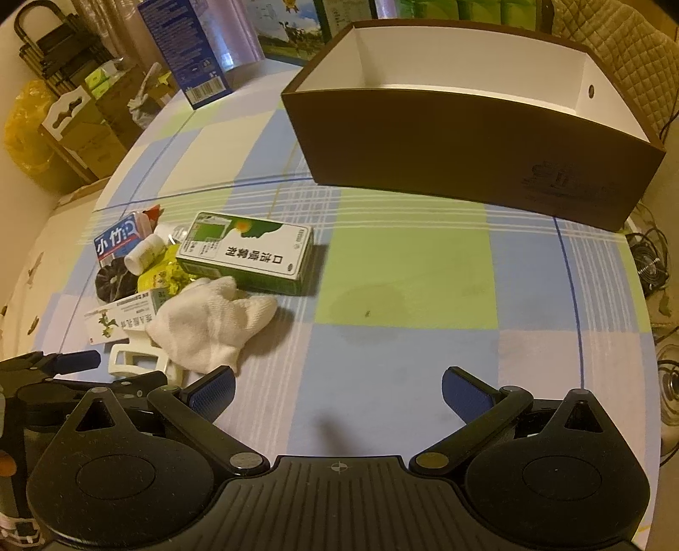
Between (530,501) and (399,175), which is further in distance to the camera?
(399,175)

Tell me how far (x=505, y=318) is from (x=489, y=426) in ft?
0.610

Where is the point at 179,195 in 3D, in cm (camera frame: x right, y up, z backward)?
(-22.7, 14.1, -39.9)

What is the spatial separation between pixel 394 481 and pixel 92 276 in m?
0.495

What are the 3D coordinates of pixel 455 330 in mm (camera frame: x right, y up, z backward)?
(91, -29, -233)

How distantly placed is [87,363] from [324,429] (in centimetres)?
23.7

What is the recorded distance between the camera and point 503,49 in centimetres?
29.3

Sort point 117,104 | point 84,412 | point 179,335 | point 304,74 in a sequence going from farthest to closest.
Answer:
point 117,104, point 304,74, point 179,335, point 84,412

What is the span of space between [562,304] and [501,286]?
5.9cm

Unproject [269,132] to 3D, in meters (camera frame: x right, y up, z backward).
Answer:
(-0.100, 0.236, -0.416)

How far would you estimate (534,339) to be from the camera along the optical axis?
0.214 m

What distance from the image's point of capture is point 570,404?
0.219 ft

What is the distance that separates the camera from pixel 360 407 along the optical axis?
0.221 metres

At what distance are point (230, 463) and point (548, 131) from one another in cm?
27.3

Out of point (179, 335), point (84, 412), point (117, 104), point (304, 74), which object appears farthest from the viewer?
point (117, 104)

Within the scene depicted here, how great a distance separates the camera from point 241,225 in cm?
27.3

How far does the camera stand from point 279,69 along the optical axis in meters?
0.537

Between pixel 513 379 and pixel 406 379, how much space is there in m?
0.082

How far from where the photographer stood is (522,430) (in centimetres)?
7.6

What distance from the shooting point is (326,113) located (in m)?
0.243

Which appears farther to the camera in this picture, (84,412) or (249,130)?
(249,130)

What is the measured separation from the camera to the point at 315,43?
426 millimetres

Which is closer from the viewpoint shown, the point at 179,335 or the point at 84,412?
the point at 84,412
